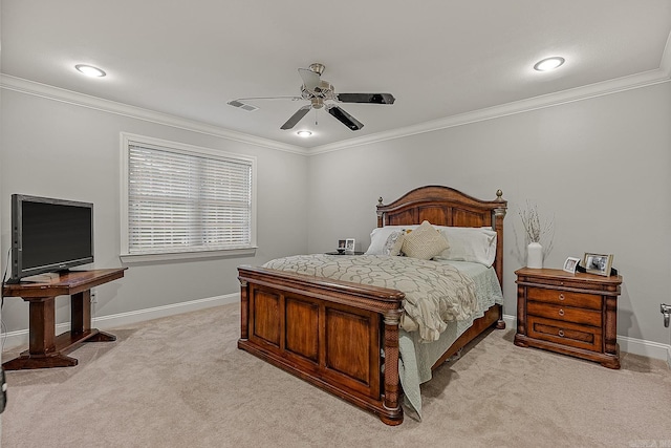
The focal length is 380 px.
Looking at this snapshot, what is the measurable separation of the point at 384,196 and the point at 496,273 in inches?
71.5

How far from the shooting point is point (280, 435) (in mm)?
2260

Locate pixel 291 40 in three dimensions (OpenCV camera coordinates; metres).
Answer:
(-0.32, -1.35, 2.82)

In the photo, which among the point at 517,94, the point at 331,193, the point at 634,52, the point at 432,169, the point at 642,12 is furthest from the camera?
the point at 331,193

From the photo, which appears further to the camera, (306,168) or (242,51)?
(306,168)

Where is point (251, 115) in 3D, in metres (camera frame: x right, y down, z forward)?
(-1.00, -1.28, 4.52)

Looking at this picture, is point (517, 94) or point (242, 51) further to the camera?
point (517, 94)

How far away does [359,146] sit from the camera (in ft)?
18.5

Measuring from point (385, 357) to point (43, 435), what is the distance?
2.08m

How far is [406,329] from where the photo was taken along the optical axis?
7.87 feet

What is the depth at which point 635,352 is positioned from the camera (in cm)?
344

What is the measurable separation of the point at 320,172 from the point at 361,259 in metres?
3.09

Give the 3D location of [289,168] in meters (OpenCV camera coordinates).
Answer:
(-0.73, -0.89, 6.08)

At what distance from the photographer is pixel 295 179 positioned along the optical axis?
6.16 metres

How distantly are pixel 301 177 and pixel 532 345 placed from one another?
13.4 ft

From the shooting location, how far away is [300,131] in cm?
523

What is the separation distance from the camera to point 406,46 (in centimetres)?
290

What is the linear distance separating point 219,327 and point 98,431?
191 centimetres

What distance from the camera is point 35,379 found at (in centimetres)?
292

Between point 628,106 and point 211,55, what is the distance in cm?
371

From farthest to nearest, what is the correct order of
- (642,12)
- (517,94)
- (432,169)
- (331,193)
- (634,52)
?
(331,193) > (432,169) > (517,94) > (634,52) > (642,12)

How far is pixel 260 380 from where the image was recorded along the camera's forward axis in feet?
9.61

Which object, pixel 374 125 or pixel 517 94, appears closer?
pixel 517 94
